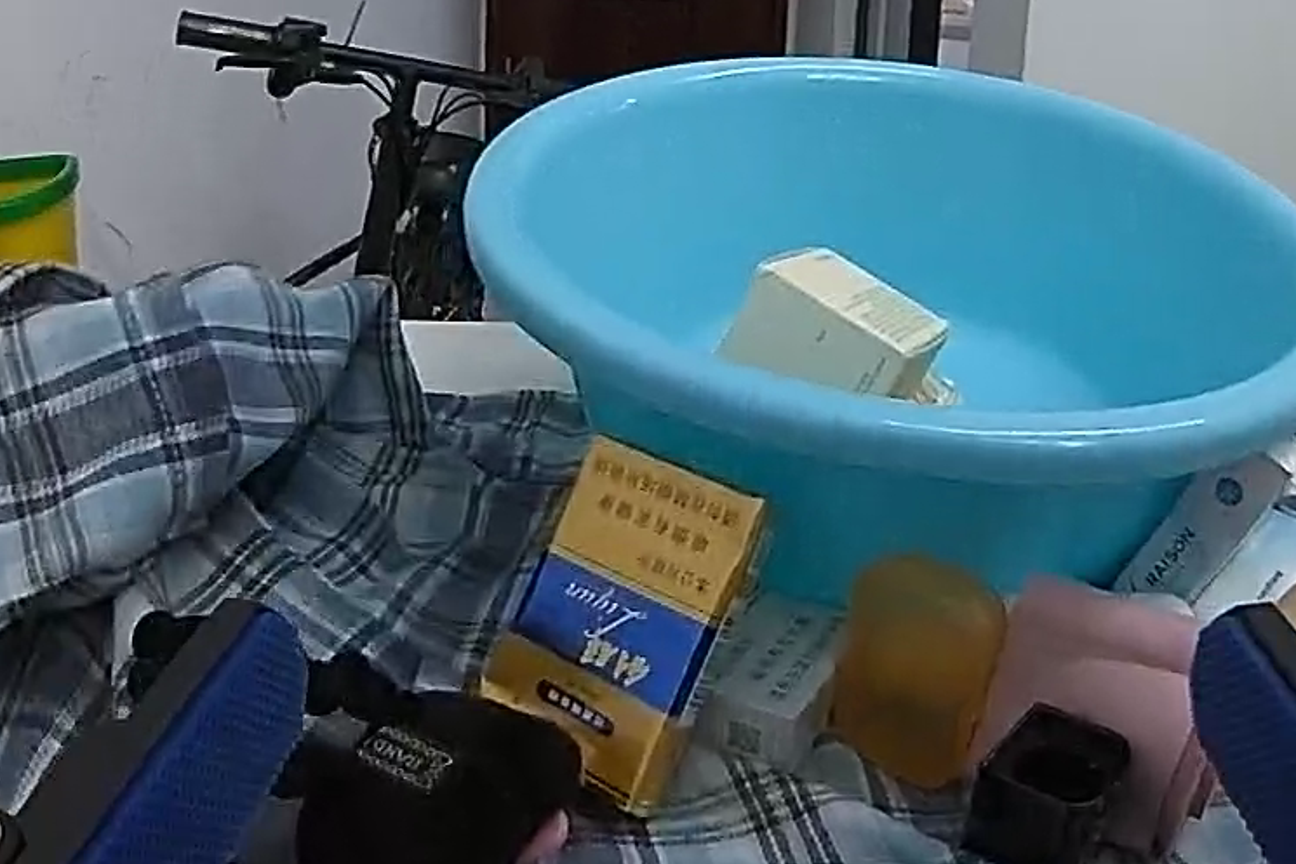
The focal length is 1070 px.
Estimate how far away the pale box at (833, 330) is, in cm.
33.1
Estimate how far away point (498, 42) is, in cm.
416.3
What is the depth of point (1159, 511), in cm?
28.9
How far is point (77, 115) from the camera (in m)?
1.05
